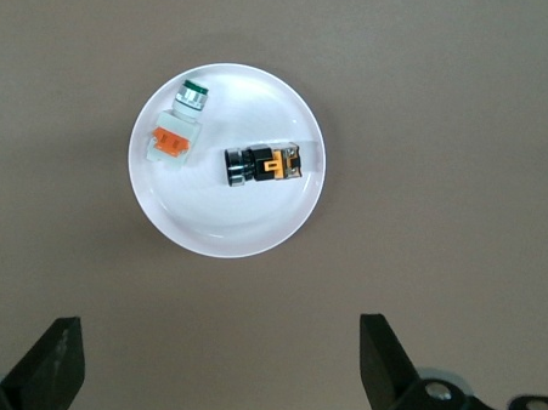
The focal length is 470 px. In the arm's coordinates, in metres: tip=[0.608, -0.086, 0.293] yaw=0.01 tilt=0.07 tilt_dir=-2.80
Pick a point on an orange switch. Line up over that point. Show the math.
Orange switch: pixel (266, 166)
Where the gripper would land: (257, 178)
Error right in the picture: about 0.008 m
Error up in the picture: about 0.011 m
Picture right, in the arm's axes = (cos(yaw), sin(yaw)) = (cos(0.01), sin(0.01)) = (1.000, 0.010)
Picture up, in the arm's axes = (-sin(yaw), cos(yaw)) = (-0.010, 1.000)
Move = error right * picture right + error up * picture up = 0.008 * (1.000, 0.010) + 0.011 * (-0.010, 1.000) = (0.008, 0.011) m
Target = tip + move = (0.608, -0.086) + (0.008, 0.011) = (0.616, -0.075) m
Length of the move = sqrt(0.008^2 + 0.011^2) = 0.014 m
Lined up before moving (within 0.02 m)? 0.014 < 0.02, so yes
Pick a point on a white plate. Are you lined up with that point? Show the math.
White plate: pixel (226, 223)
Where the gripper would land: (257, 178)
Error right in the picture: about -0.033 m
Error up in the picture: about -0.052 m
Picture right, in the arm's axes = (cos(yaw), sin(yaw)) = (cos(0.01), sin(0.01)) = (1.000, 0.010)
Picture up, in the arm's axes = (-sin(yaw), cos(yaw)) = (-0.010, 1.000)
Move = error right * picture right + error up * picture up = -0.033 * (1.000, 0.010) + (-0.052) * (-0.010, 1.000) = (-0.032, -0.052) m
Target = tip + move = (0.608, -0.086) + (-0.032, -0.052) = (0.576, -0.138) m
Length of the move = sqrt((-0.032)^2 + (-0.052)^2) = 0.061 m
Lined up (within 0.02 m)? 0.061 >= 0.02, so no
